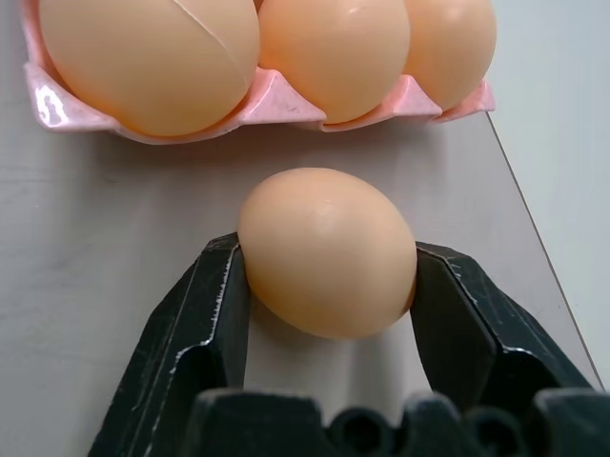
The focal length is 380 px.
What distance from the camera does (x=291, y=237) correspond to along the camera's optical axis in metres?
0.077

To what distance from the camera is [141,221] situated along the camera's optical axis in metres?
0.087

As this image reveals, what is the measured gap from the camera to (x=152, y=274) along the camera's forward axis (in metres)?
0.083

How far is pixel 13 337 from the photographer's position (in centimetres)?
7.4

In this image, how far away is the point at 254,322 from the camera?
90 mm

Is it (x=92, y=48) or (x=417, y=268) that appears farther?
(x=417, y=268)

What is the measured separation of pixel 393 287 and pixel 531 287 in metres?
0.101

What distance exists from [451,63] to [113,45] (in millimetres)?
91

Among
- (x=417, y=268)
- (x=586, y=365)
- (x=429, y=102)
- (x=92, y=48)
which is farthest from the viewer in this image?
(x=586, y=365)

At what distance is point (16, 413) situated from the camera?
0.228 ft

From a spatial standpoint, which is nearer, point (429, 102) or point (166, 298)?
point (166, 298)

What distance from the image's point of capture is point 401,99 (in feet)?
0.334

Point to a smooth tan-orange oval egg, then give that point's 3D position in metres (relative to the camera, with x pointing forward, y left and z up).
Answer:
(326, 253), at (0.076, -0.005, -0.005)

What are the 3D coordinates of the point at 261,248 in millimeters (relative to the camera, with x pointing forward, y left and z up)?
(80, 8, -5)

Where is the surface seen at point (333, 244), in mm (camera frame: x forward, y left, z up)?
(77, -7, -3)

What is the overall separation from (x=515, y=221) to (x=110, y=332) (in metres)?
0.157

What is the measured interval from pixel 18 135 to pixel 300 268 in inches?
2.74

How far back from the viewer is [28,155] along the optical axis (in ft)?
0.272
